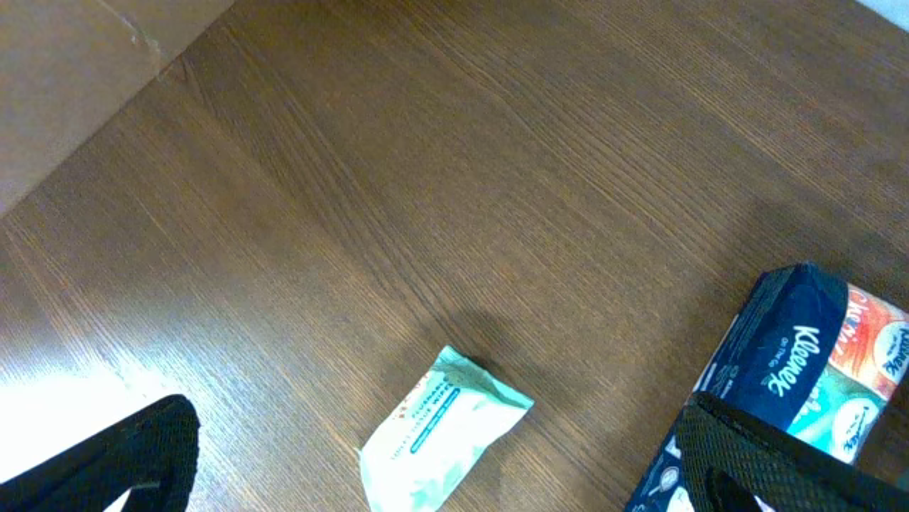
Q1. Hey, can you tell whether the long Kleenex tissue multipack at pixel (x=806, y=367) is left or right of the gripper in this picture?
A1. right

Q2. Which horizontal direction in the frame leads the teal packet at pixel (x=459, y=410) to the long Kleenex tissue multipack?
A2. right

